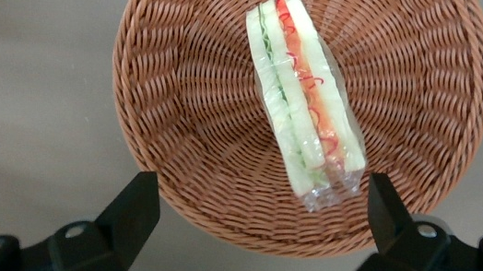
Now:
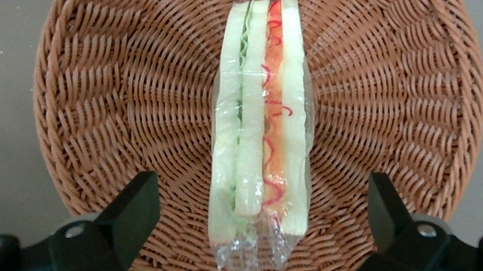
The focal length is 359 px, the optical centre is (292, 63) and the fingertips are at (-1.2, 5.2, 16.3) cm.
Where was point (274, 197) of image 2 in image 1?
[331, 147]
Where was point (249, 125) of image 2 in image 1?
[293, 102]
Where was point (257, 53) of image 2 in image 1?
[280, 45]
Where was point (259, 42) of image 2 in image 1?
[278, 36]
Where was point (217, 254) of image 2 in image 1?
[305, 201]
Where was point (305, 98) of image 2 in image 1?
[329, 65]
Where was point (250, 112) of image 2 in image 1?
[291, 92]
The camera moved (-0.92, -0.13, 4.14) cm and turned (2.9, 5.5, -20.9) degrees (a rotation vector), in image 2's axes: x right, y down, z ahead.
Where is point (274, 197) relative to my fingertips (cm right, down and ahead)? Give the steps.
Same point in image 1: (331, 147)
Lens distortion: small
Without the rotation = (331, 147) rotated by (-2.9, -5.5, 20.9) degrees = (261, 168)
Parallax in y = 168 - 197 = -29 px
Pixels from centre = 168 - 63 = 105 px
Depth = (focal length · move down - pixels from centre · move ahead) / parallax = (359 · (-0.13) - 105 · 4.14) / (-29) = (-46.67 - 434.7) / (-29) = -481.37 / (-29) = 16.6 cm
Right of the camera = (x - centre x) · depth / focal length = (274 - 292) · 16.6 / 359 = -0.8 cm
Down from the camera = (y - centre y) · depth / focal length = (197 - 63) · 16.6 / 359 = 6.2 cm
From the fingertips = (right, down, depth) - fingertips = (-0.8, 6.2, 16.6) - (-1.2, 5.2, 16.3) = (0.4, 1.0, 0.3) cm
If I closed now, would that point be between the fingertips? maybe
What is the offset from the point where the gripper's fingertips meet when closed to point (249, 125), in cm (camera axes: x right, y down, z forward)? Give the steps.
Same point in image 1: (293, 102)
Lens distortion: small
Without the rotation = (293, 102) rotated by (-2.9, -5.5, 20.9) degrees = (242, 112)
Parallax in y = 112 - 125 = -13 px
Pixels from centre = 112 - 63 = 49 px
Depth = (focal length · move down - pixels from centre · move ahead) / parallax = (359 · (-0.13) - 49 · 4.14) / (-13) = (-46.67 - 202.86) / (-13) = -249.53 / (-13) = 19.2 cm
Right of the camera = (x - centre x) · depth / focal length = (249 - 292) · 19.2 / 359 = -2.3 cm
Down from the camera = (y - centre y) · depth / focal length = (125 - 63) · 19.2 / 359 = 3.3 cm
From the fingertips = (right, down, depth) - fingertips = (-2.3, 3.3, 19.2) - (-1.2, 5.2, 16.3) = (-1.1, -1.9, 2.9) cm
If I closed now, would that point be between the fingertips? no
